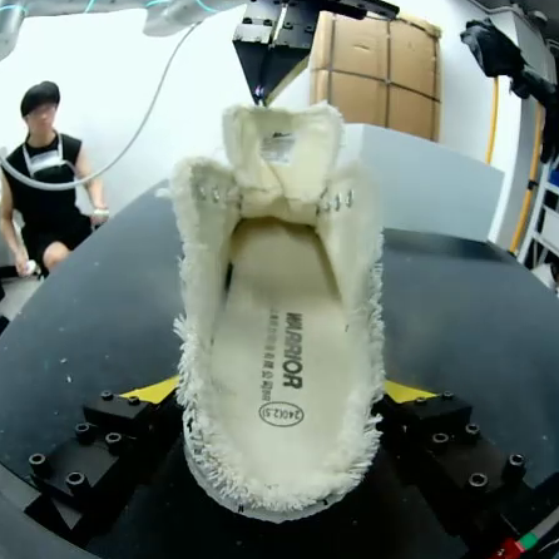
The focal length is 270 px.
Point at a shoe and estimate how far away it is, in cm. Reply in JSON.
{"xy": [281, 323], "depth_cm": 13.7}
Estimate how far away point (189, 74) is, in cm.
105.5
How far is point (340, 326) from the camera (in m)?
0.136
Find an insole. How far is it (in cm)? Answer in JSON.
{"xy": [286, 360], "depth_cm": 11.8}
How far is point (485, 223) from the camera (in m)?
0.357
